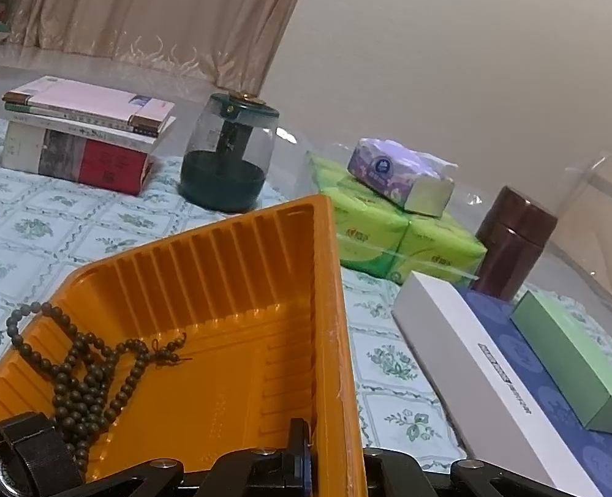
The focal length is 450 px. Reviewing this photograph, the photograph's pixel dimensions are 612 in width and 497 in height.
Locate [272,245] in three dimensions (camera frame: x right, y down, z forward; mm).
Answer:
(-22, -2, 310)

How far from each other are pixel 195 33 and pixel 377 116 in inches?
41.94

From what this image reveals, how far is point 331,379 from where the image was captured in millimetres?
127

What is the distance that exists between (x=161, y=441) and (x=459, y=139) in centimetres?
146.6

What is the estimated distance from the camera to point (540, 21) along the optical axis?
131.0cm

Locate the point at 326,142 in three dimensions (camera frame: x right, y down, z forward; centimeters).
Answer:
(6.1, -33.2, 140.1)

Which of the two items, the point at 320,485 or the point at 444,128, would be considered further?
the point at 444,128

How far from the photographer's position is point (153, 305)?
323 mm

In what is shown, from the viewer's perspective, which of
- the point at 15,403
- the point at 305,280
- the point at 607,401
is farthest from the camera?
the point at 607,401

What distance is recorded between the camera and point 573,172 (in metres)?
1.54

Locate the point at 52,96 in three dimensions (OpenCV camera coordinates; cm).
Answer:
(-34.5, -22.3, 54.1)

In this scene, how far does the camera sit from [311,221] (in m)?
0.30

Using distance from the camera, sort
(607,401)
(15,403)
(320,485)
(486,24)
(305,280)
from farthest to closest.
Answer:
(486,24)
(607,401)
(305,280)
(15,403)
(320,485)

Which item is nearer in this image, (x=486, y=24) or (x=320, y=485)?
(x=320, y=485)

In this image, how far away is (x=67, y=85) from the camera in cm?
61.2

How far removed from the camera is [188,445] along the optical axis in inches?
8.13

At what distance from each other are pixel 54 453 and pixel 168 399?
0.10 metres

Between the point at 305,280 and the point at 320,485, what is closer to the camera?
the point at 320,485

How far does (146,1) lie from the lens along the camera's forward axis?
1812 mm

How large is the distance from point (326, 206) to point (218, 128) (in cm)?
39.0

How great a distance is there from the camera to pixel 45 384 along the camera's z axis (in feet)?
0.78

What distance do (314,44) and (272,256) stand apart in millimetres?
1194

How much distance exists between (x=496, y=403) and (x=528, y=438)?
0.147 ft
